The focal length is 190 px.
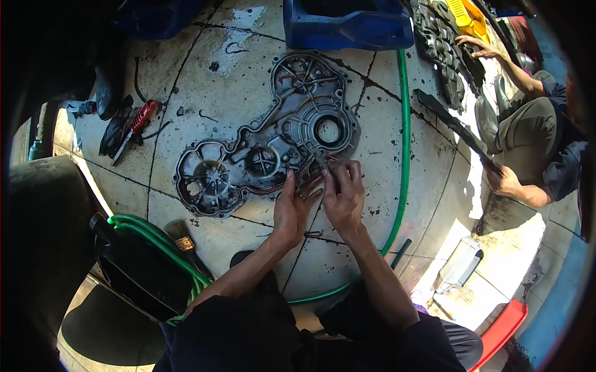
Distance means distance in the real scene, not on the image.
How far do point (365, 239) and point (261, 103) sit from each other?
333 millimetres

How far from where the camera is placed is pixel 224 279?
29.9 centimetres

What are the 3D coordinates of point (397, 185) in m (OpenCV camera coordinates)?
(0.254, -0.021, 0.460)

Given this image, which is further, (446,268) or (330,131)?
(446,268)

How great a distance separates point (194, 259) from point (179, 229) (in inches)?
4.12

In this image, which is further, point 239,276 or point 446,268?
point 446,268

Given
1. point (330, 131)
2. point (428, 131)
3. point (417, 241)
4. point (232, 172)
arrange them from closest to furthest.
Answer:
1. point (232, 172)
2. point (330, 131)
3. point (428, 131)
4. point (417, 241)

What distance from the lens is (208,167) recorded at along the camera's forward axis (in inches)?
13.28

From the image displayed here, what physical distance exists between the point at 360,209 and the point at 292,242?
0.14 metres

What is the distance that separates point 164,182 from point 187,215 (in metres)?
0.09

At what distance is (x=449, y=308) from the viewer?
589 millimetres

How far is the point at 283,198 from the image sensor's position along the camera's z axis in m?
0.33

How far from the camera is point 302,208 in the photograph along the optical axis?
0.39m

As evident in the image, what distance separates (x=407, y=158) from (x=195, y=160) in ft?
1.57

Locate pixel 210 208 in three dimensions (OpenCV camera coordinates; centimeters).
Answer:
(-18.0, 2.9, 34.3)

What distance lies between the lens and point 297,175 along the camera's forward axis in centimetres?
36.3

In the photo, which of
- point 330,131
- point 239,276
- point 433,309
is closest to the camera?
point 239,276

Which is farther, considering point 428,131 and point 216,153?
point 428,131

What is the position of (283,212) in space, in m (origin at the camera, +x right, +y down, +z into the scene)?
(-0.030, 0.031, 0.317)

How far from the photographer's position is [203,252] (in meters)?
0.41

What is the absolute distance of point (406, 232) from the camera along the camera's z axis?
20.31 inches

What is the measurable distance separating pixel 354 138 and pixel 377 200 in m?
0.17

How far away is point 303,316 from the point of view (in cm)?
54.5
